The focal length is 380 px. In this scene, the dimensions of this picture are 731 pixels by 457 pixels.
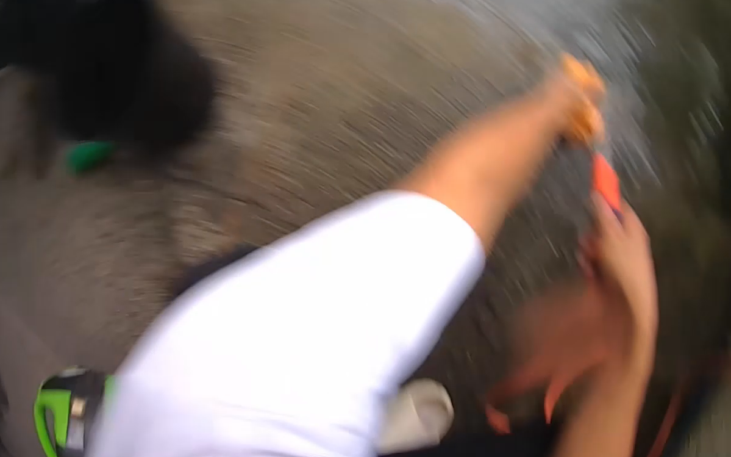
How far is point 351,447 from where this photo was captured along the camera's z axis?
0.140 metres

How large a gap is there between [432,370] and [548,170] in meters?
0.429

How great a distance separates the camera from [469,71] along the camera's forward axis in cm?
60.8

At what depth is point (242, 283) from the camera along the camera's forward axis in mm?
180

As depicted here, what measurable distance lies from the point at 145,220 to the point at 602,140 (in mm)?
842

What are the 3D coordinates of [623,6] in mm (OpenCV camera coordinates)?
(585, -487, 582)

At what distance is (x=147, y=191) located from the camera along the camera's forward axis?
0.670 m

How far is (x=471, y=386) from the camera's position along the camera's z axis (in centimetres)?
66.7

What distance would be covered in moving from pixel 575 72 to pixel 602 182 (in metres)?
0.233

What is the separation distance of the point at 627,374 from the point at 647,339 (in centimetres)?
3.8

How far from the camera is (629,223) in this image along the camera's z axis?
337 mm

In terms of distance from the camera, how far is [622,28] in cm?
58.5

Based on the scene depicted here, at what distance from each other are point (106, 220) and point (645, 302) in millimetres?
929

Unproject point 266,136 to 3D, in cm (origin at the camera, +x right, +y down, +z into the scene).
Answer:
(-17.4, -16.0, 62.8)

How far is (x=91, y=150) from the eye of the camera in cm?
67.5

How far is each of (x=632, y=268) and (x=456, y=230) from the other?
204 mm

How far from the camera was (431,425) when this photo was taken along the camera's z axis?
62.9 centimetres

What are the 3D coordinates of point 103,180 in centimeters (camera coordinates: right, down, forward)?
(-58.2, -9.6, 67.9)
